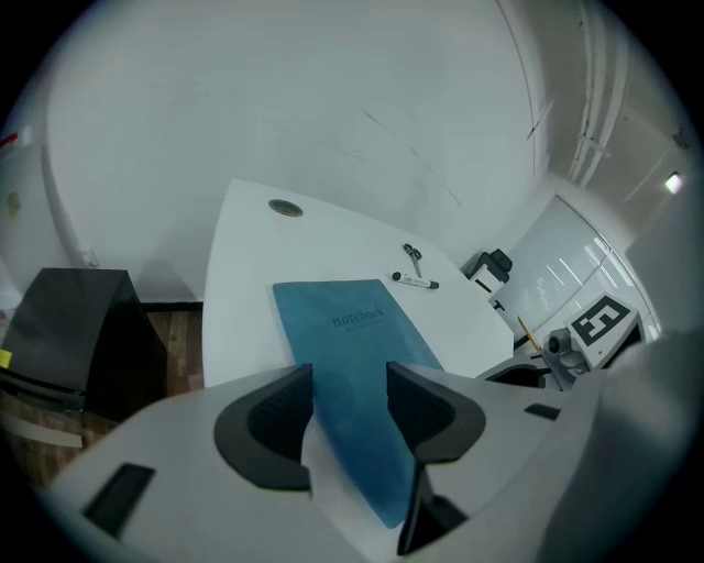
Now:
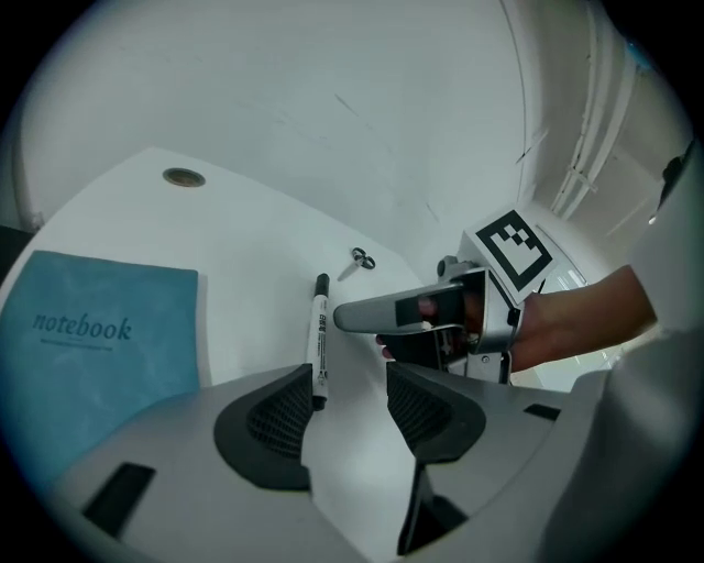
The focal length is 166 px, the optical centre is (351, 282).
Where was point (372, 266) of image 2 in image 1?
[419, 257]
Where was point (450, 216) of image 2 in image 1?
[472, 199]
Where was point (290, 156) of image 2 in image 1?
[335, 172]
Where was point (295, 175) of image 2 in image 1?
[340, 187]
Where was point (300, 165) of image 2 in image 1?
[344, 178]
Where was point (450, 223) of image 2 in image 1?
[473, 206]
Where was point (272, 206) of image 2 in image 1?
[349, 222]
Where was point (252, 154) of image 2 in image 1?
[304, 175]
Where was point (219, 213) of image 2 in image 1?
[332, 236]
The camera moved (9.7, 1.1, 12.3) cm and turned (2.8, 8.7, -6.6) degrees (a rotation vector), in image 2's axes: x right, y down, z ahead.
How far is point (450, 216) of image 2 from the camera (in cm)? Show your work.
Match in image 1: (472, 199)
Lens distortion: too large to triangulate
Estimated depth ≈ 108.3 cm
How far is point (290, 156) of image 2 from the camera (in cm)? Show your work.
Match in image 1: (335, 172)
Lens distortion: too large to triangulate
Estimated depth ≈ 44.2 cm
